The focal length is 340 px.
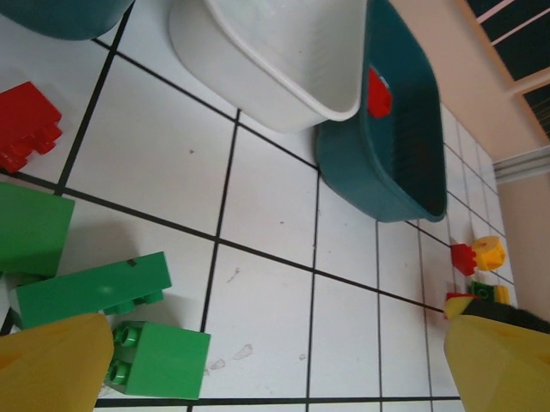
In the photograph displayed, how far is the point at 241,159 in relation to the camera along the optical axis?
269mm

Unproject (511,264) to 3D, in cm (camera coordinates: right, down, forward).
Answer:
(52.5, 12.5, 74.1)

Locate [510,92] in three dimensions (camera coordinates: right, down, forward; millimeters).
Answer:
(430, -210, 608)

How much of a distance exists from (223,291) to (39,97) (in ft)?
0.50

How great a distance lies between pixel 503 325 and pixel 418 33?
0.55 meters

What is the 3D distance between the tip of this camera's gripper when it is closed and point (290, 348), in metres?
0.18

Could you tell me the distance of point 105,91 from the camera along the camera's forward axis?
0.681 feet

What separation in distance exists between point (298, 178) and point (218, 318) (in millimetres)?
145

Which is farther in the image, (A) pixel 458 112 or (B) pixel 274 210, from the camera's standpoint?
(A) pixel 458 112

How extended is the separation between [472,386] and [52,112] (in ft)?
0.62

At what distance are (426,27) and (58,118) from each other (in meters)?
0.53

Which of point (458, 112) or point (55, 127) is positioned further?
point (458, 112)

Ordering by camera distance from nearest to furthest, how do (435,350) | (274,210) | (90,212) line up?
1. (90,212)
2. (274,210)
3. (435,350)

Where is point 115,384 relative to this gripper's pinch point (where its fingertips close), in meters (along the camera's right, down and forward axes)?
(-0.074, 0.047, 0.061)

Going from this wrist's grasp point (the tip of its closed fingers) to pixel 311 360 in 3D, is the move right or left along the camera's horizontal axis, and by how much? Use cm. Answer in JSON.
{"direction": "right", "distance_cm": 2.9}

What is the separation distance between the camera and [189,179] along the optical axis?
233 mm

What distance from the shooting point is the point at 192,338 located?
0.574ft

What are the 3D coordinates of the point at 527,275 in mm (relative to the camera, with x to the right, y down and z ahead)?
(539, 143, 715)

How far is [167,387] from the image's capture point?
16.1cm

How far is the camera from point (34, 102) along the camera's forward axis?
15.3 centimetres

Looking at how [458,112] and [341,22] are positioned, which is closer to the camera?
[341,22]

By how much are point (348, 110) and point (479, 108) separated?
0.53 metres

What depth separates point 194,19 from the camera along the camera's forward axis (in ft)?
0.70

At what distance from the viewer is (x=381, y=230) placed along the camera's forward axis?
0.39m

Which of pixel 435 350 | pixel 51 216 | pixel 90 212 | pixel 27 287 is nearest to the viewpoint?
pixel 27 287

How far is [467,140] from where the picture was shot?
0.70 metres

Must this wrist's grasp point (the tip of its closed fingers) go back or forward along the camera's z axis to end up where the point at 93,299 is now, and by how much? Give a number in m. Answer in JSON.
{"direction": "forward", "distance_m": 0.055}
